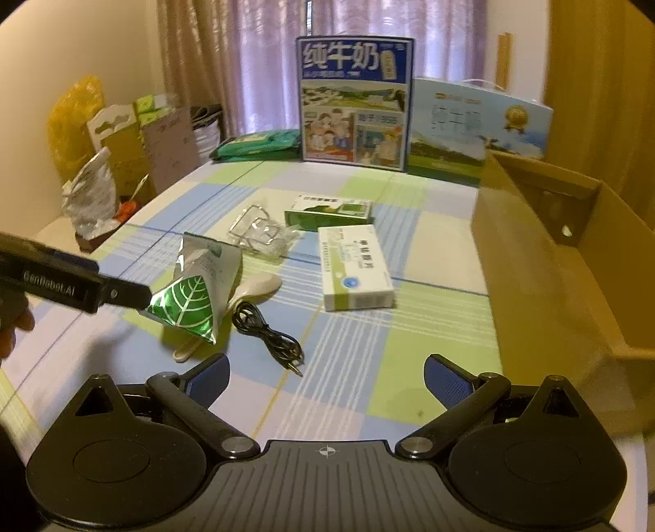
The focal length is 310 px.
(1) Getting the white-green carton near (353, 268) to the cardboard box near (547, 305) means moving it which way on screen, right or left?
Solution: right
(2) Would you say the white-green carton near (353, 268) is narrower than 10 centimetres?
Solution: yes
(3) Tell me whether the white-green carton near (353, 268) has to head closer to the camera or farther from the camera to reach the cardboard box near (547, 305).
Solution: closer
